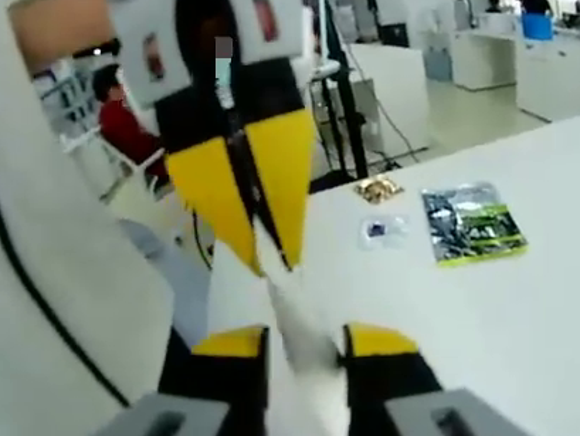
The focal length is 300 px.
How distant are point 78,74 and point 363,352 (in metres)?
5.79

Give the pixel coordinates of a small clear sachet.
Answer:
(386,230)

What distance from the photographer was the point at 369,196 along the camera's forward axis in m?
0.45

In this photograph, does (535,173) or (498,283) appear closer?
(498,283)

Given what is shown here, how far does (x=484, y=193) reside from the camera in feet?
1.21

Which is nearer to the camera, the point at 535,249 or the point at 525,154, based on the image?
the point at 535,249

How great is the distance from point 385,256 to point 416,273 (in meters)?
0.05

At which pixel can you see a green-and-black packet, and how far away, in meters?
[472, 222], 0.333 meters

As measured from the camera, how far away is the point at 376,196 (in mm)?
444

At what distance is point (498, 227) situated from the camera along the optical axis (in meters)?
0.31

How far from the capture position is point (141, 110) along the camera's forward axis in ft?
0.30

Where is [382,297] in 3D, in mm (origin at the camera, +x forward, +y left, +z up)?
(294, -95, -85)

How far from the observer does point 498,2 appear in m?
2.97

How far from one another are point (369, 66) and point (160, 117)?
6.348 ft

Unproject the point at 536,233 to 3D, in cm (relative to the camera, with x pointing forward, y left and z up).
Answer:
(27.7, -30.7, -2.7)

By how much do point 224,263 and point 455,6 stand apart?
3977 mm

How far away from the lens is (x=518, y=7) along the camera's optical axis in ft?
9.39

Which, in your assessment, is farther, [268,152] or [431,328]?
[431,328]

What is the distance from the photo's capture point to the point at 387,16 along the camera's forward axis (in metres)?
3.78
